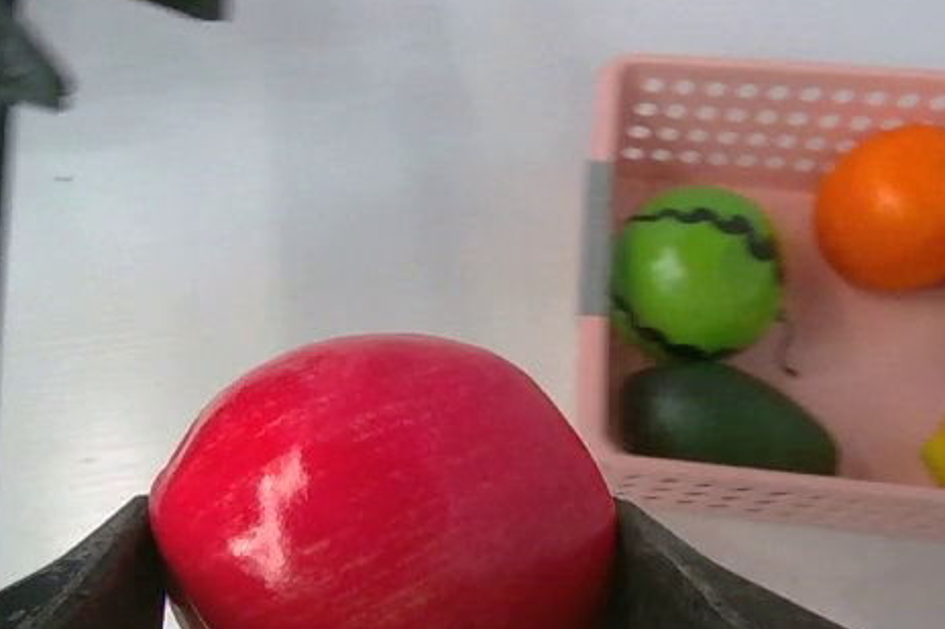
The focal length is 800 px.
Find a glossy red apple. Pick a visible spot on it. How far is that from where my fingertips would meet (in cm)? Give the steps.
Where the fingertips would meet: at (391, 515), depth ≈ 14.9 cm
Glossy red apple: at (385, 558), depth ≈ 10.4 cm
Forward = object depth - fingertip depth = 10.4 - 14.9 = -4.5 cm
Right of the fingertips ≈ 0.0 cm
Down from the fingertips ≈ 0.1 cm
Straight-line distance = √(forward² + right² + down²) = √((-4.5)² + 0.0² + 0.1²) = 4.5 cm
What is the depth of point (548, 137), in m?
0.47
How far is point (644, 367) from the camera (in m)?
0.38
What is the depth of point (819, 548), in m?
0.37
